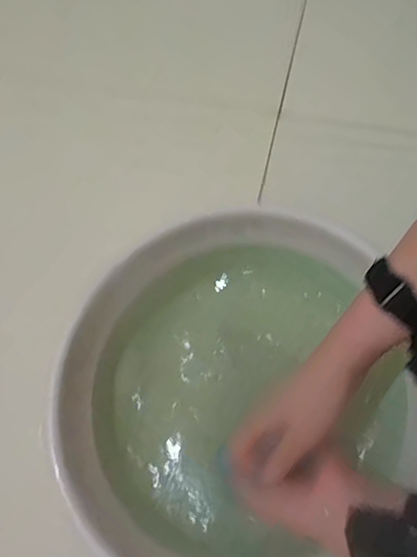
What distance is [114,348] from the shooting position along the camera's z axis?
0.531 metres

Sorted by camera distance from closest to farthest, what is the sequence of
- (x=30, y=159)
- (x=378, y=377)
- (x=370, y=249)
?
(x=370, y=249) < (x=378, y=377) < (x=30, y=159)

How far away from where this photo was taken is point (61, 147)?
768 millimetres

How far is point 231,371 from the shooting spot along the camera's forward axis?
1.670ft

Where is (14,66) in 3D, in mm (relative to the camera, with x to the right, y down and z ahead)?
(-304, -338, 779)

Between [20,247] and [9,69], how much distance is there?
0.996 ft

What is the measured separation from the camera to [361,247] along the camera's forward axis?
1.462 ft

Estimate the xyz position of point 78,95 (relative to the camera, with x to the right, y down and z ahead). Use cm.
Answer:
(-20.8, -29.8, 79.1)

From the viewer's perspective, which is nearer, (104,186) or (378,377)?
(378,377)

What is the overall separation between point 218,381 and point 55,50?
0.606 m

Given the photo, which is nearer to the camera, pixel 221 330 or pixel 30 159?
pixel 221 330

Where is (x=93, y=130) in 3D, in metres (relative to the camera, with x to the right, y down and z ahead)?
(-0.183, -0.241, 0.790)

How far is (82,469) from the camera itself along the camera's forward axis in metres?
0.423

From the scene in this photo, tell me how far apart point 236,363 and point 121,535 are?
18.4cm

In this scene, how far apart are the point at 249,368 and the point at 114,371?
5.57 inches

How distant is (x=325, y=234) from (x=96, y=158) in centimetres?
46.4

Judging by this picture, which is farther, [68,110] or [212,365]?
[68,110]

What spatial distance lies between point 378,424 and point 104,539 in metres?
0.274

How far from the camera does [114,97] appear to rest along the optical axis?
0.806 m

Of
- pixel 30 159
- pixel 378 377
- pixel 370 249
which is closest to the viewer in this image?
pixel 370 249

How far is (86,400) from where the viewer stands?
18.24 inches

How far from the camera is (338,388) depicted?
34.9 cm

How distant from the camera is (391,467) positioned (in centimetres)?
47.1
